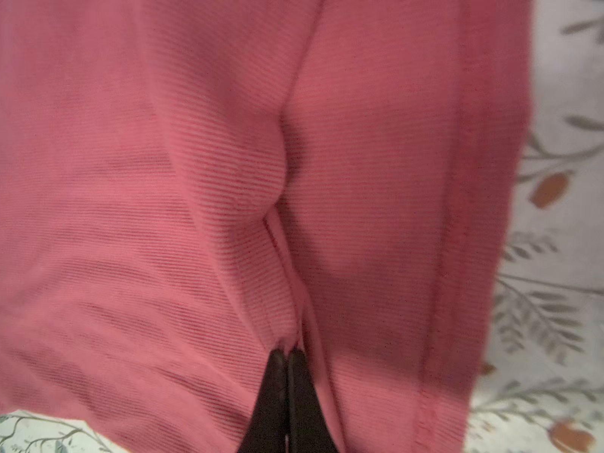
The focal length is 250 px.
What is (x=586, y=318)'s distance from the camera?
8.4 centimetres

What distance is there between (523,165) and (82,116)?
16.7 centimetres

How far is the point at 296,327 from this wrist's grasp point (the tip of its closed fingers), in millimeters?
13

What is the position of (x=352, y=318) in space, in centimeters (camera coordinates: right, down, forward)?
(2.0, 3.4, 10.4)

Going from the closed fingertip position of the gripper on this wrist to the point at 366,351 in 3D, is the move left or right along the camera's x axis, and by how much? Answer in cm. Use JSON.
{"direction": "right", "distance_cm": 3.2}

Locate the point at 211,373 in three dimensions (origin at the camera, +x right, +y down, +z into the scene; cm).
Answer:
(-4.4, 6.6, 12.2)

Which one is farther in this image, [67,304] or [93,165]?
[67,304]

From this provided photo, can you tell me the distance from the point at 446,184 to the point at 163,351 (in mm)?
142

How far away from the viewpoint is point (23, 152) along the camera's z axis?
0.398ft

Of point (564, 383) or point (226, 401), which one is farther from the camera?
point (226, 401)

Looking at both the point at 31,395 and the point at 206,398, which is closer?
the point at 206,398

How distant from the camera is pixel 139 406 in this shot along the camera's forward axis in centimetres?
14.1

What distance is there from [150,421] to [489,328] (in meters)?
0.17

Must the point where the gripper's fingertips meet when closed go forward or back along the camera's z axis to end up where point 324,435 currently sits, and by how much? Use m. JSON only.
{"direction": "back", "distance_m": 0.035}

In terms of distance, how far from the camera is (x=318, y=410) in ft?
0.22

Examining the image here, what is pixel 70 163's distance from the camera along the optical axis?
0.369 feet

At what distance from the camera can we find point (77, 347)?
0.15 m

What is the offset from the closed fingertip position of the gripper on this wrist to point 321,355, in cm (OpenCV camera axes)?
(1.4, 0.2, 1.3)

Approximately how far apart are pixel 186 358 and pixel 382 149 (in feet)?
0.41

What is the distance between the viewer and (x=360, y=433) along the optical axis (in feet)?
0.37

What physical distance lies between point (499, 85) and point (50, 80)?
17.6 cm

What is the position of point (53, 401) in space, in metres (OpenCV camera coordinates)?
(-0.169, 0.111, 0.164)

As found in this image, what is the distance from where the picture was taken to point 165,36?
0.221ft

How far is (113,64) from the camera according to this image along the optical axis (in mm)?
95

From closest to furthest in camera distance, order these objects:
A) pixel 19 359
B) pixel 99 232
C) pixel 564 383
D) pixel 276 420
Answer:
pixel 276 420
pixel 564 383
pixel 99 232
pixel 19 359

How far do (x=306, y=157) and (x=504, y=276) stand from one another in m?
0.08

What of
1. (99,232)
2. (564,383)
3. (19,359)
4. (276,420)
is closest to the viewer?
(276,420)
